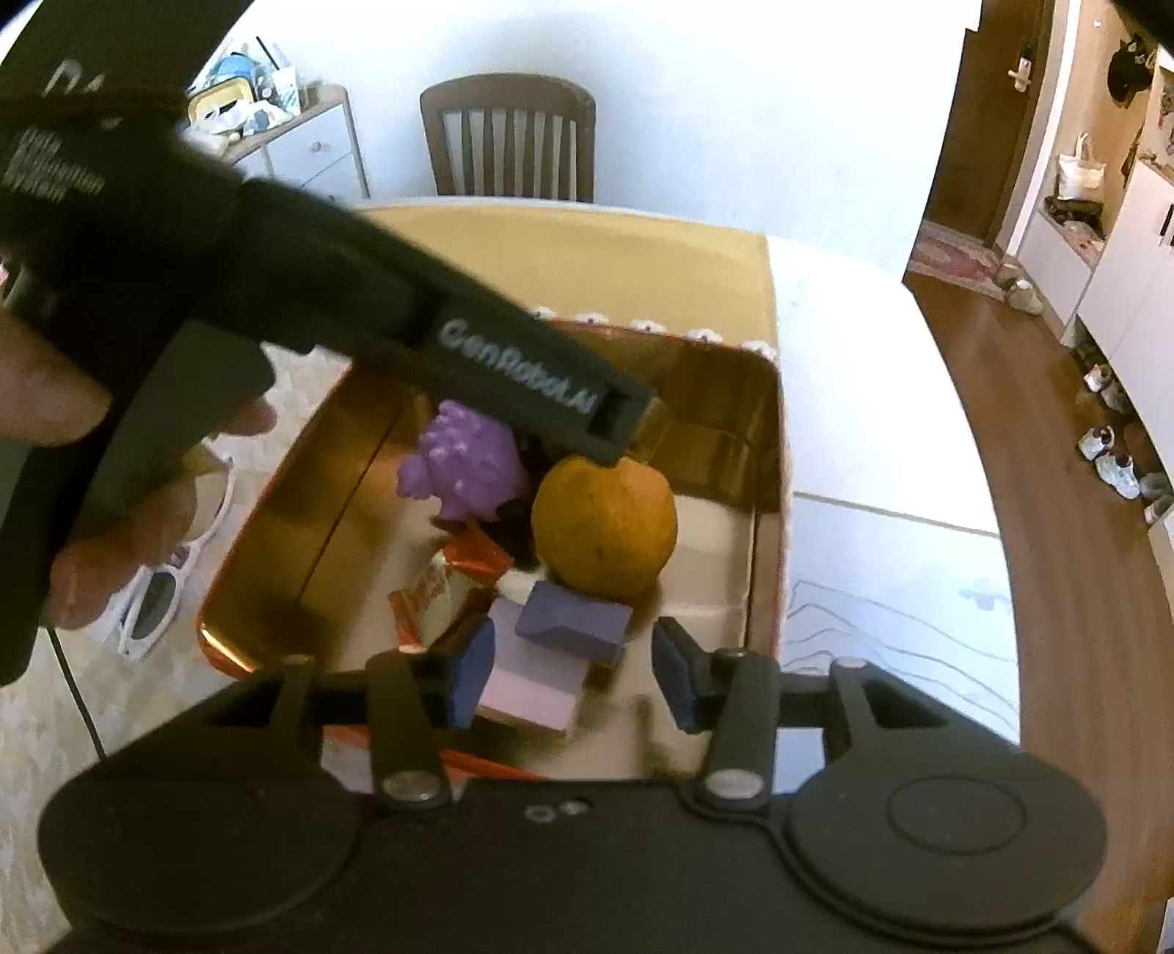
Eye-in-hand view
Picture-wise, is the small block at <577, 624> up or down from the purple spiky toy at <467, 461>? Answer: Down
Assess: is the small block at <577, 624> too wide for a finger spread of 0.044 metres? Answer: No
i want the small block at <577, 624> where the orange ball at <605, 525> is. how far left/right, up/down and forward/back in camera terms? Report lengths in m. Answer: 0.009 metres right / 0.034 metres up / 0.002 metres back
